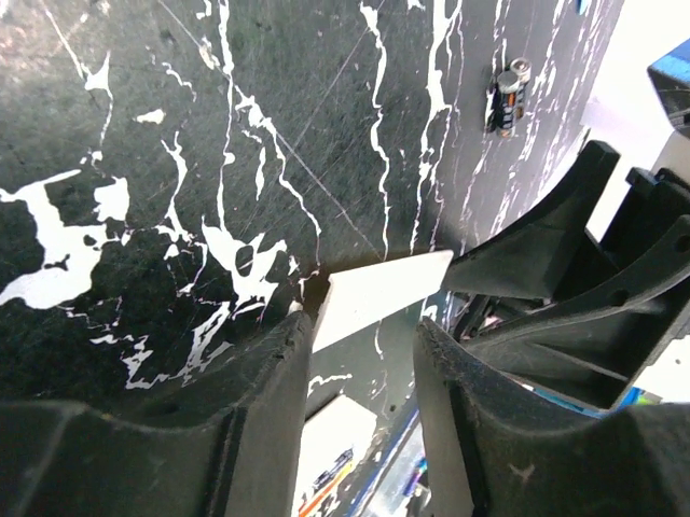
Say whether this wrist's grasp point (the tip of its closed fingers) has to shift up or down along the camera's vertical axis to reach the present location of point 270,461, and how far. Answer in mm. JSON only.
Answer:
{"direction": "down", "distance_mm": 18}

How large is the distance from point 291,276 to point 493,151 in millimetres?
181

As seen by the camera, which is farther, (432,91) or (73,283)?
(432,91)

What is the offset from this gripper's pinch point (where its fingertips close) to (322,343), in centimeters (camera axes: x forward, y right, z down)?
(2.7, -1.3, 1.3)

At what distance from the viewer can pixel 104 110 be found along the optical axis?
7.2cm

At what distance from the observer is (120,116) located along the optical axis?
0.245 feet

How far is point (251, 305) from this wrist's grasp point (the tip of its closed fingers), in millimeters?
37

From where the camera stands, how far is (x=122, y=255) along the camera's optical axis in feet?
0.284

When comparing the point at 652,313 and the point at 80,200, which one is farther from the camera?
the point at 652,313

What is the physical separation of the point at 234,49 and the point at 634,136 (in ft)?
2.159

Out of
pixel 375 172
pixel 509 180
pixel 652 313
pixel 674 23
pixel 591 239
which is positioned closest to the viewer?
pixel 375 172

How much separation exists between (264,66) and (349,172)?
0.052 m

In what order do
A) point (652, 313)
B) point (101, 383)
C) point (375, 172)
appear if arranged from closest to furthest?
point (101, 383) < point (375, 172) < point (652, 313)

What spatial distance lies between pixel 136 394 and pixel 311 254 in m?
0.062

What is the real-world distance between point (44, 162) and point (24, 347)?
0.104ft

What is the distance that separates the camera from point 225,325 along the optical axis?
0.123 m

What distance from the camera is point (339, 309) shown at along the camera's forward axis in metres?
0.168

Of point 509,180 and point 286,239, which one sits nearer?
point 286,239

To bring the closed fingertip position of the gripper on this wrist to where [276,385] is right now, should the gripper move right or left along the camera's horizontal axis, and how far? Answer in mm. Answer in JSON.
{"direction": "left", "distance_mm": 18}

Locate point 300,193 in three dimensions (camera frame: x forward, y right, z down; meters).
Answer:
(0.125, -0.012, -0.017)

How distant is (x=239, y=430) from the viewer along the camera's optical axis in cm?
6.5

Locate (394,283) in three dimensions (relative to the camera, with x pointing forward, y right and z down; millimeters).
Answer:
(207, 22, 11)

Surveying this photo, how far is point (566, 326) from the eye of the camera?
0.213 m

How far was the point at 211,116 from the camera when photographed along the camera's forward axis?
89 mm

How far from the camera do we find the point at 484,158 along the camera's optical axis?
26.4 cm

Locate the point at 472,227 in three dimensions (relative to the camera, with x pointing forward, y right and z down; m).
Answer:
(0.315, 0.088, -0.021)

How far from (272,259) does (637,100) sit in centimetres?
60.9
